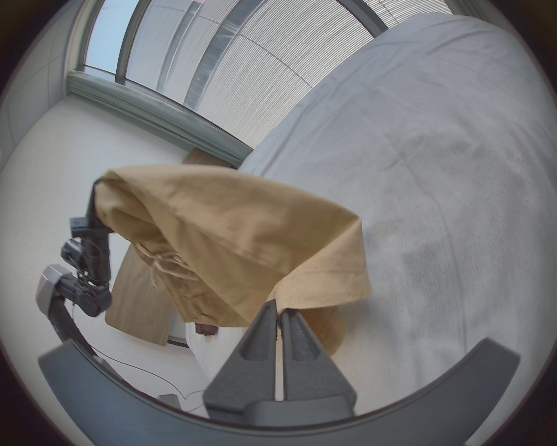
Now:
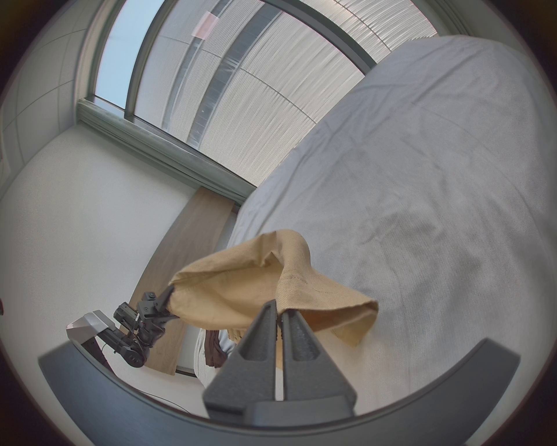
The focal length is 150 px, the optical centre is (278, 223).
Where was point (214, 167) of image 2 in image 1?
[209, 127]
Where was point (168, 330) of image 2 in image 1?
[160, 298]
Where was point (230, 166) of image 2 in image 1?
[226, 127]
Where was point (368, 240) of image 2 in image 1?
[391, 165]
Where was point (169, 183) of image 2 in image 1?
[162, 146]
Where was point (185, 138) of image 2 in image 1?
[179, 99]
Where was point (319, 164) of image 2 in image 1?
[325, 110]
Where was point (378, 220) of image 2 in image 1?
[401, 144]
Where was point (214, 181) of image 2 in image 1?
[210, 142]
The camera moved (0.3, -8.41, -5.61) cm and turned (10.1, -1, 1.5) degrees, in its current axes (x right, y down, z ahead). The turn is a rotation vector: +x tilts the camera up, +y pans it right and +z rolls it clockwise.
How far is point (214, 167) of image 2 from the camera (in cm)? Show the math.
In image 1: (209, 127)
Lens distortion: too large to triangulate
Estimated depth ≈ 125.9 cm
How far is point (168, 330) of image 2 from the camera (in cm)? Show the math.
In image 1: (160, 298)
Lens distortion: too large to triangulate
Estimated depth ≈ 65.5 cm
